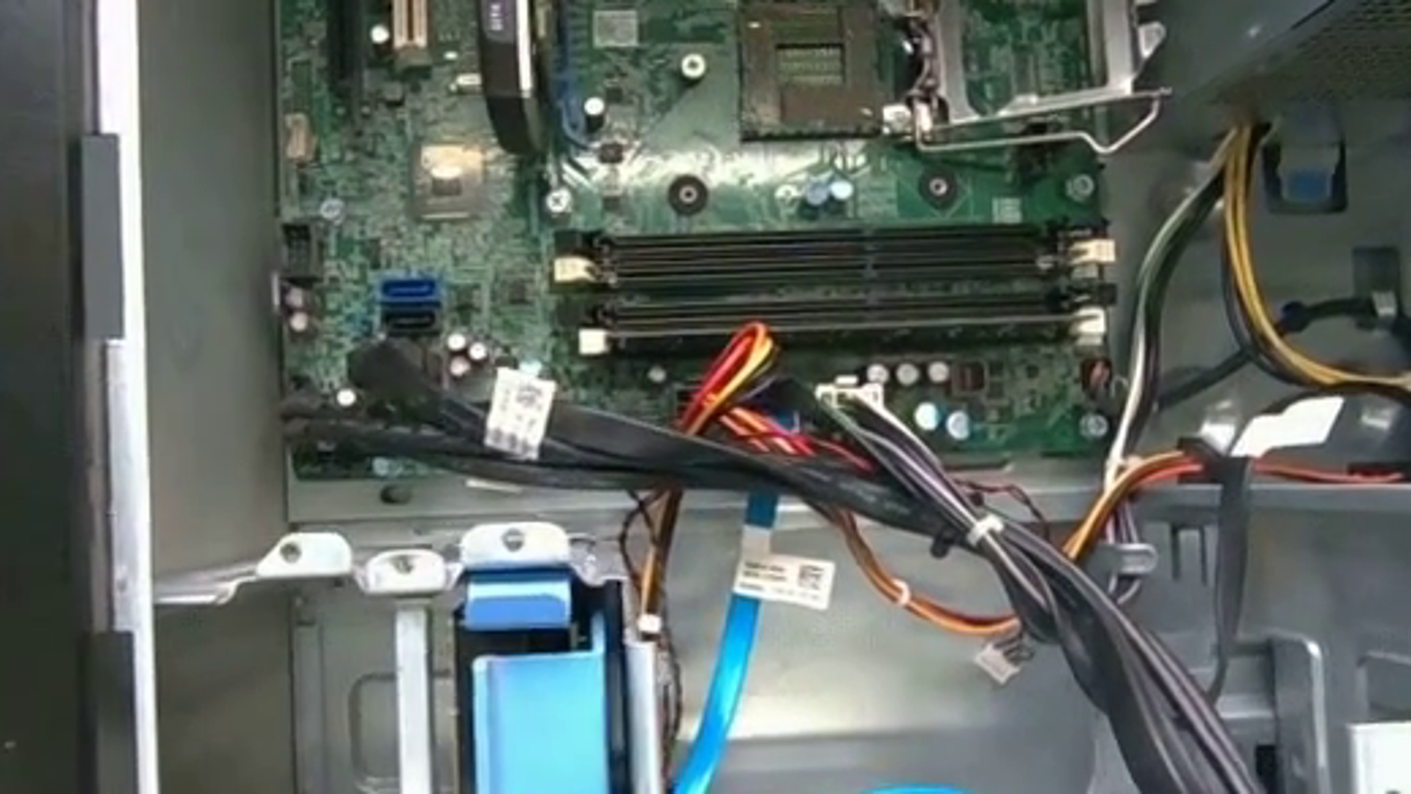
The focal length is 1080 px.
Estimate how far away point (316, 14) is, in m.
0.32
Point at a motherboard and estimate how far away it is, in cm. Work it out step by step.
Position in the image: (659, 66)
Opposite edges: (284, 121), (1083, 121)
Apparent span = 1083 - 284 = 799 px
True span: about 23.5 cm
Depth = focal length * true span / apparent span = 1080 * 23.5 / 799 = 31.8 cm
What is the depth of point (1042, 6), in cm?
32.6
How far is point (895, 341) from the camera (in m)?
0.32
